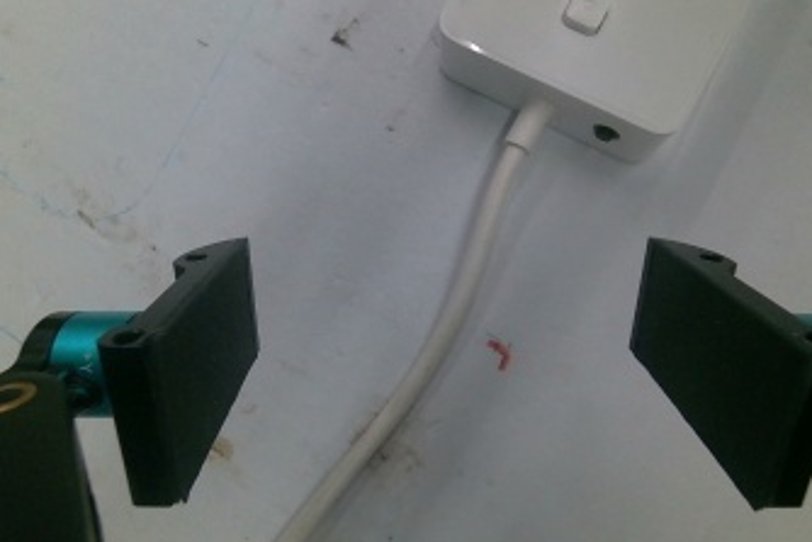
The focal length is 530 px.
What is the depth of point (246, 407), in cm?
19.8
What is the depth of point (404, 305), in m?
0.195
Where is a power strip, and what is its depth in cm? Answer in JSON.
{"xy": [604, 42], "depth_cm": 16.7}
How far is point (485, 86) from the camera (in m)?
0.191
